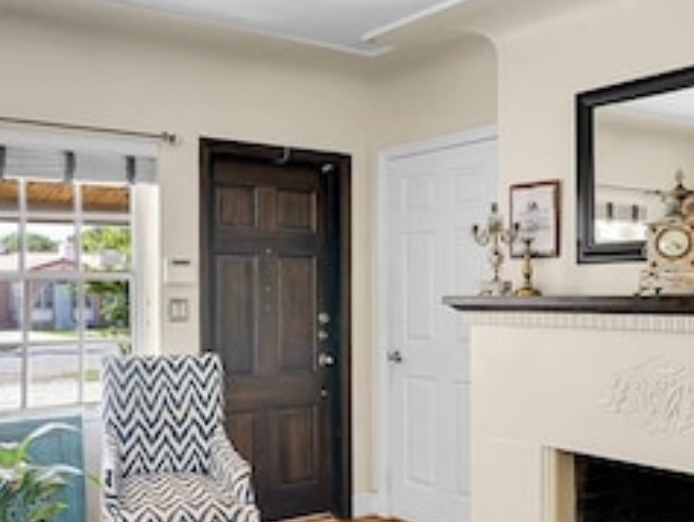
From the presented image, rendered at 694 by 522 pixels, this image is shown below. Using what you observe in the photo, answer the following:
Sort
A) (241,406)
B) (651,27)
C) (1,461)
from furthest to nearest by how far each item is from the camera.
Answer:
(241,406)
(651,27)
(1,461)

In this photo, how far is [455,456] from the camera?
4.20 m

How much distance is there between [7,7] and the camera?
3.10 meters

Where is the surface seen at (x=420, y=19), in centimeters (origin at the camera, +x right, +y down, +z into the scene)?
(26, -101, 361)

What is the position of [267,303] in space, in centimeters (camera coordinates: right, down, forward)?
(-44, 23, 420)

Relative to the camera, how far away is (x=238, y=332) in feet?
13.3

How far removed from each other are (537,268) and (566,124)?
589mm

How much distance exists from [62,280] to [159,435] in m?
0.84

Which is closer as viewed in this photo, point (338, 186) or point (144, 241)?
point (144, 241)

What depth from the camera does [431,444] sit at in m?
4.31

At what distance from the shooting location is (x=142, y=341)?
369 cm

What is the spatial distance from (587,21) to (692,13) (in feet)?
1.30

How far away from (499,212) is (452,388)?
0.99 meters

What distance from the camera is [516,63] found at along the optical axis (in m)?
3.67

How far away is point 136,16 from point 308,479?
100 inches

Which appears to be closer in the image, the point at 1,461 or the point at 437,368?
the point at 1,461

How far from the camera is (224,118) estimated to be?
3.98 meters

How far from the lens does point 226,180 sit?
406 centimetres

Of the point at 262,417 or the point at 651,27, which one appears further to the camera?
the point at 262,417

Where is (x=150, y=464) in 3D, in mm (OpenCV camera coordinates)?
(-852, 880, 3285)

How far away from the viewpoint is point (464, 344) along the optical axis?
13.8 feet

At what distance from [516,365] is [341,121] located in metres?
1.73

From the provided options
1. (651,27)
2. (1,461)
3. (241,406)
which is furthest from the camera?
(241,406)
